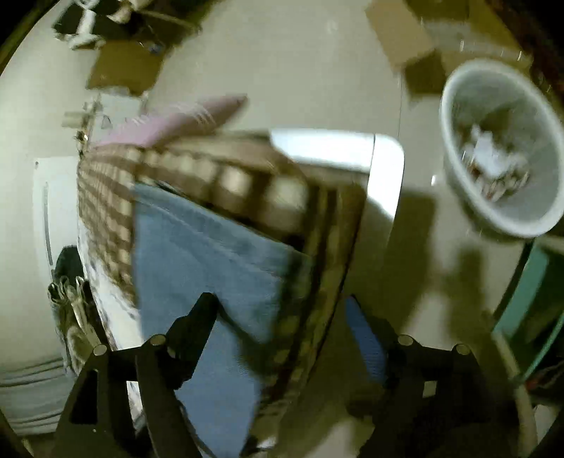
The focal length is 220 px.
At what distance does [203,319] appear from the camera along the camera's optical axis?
0.103m

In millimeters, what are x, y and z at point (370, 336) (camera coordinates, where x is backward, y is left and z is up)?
(-83, -39, -42)

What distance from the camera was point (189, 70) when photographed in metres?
0.707

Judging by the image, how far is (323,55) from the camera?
16.33 inches

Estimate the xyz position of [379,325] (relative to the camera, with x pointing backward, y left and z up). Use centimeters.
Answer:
(-8.9, -4.6, -4.0)

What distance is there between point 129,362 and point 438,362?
12.0 centimetres

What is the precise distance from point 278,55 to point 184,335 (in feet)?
2.374

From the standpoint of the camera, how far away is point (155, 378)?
0.052 meters

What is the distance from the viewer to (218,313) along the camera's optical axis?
119 millimetres

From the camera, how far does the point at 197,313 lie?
0.102 meters

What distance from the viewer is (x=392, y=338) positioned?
0.254 feet

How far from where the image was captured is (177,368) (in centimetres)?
6.8

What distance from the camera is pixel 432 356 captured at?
0.200 feet

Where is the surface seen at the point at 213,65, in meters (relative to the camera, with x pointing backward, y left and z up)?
(-0.621, 0.267, 0.693)
